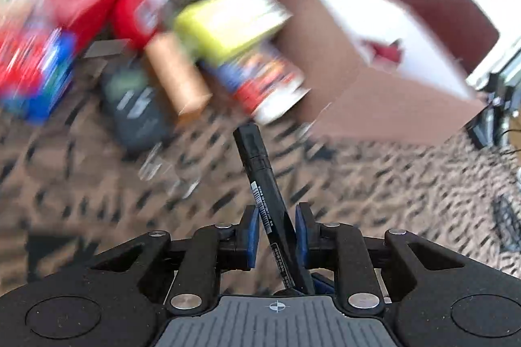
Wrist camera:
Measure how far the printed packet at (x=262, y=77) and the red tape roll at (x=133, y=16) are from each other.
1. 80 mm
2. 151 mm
2
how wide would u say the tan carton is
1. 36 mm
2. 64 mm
1
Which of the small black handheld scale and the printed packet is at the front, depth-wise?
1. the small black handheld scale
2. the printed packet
1
